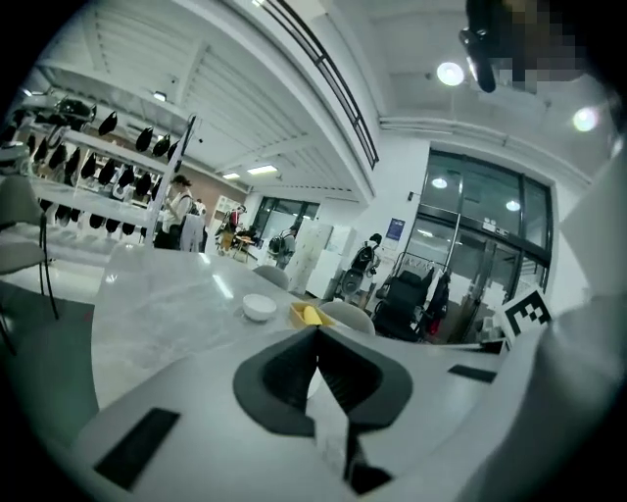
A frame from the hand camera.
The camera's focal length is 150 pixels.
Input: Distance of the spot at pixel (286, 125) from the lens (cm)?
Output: 187.2 cm
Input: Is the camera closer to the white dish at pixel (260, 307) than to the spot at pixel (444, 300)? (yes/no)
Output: yes
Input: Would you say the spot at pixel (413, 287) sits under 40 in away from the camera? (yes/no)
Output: no
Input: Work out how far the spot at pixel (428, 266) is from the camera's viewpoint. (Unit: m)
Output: 2.404 m
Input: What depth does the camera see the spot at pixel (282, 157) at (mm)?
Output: 2906 mm
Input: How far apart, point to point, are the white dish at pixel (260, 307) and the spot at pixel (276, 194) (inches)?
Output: 209.0 in
